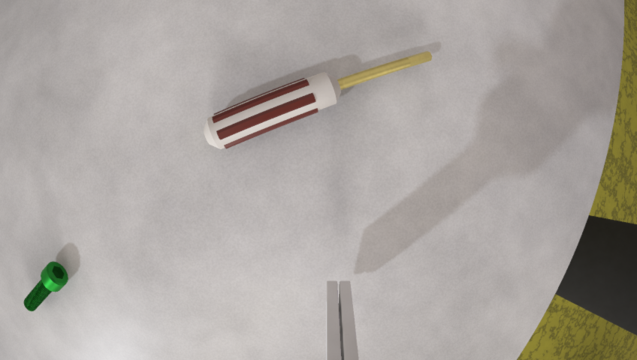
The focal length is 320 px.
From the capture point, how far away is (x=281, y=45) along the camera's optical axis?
112 millimetres

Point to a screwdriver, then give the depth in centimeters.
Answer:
[291,103], 10.1 centimeters

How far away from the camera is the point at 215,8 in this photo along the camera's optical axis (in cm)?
10.9

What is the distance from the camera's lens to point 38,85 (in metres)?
0.104

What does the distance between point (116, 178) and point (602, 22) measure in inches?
10.95

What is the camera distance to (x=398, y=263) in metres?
0.119

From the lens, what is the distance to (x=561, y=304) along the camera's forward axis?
94.8 centimetres

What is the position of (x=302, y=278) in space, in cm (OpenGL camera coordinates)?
(-0.6, -3.8, -11.7)

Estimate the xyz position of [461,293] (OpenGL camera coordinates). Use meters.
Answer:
(0.062, -0.050, -0.122)

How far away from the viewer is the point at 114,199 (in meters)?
0.110

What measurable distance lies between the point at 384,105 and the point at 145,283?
4.74 inches

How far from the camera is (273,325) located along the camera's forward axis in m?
0.117

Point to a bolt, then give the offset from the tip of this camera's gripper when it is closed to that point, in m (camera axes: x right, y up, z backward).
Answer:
[47,285], offset (-0.126, -0.006, 0.008)

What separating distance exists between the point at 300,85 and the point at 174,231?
0.072 metres

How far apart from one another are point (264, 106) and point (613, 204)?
61.38 inches

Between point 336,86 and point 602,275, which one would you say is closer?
point 336,86

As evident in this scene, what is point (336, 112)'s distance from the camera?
0.376 feet

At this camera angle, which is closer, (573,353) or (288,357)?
(288,357)
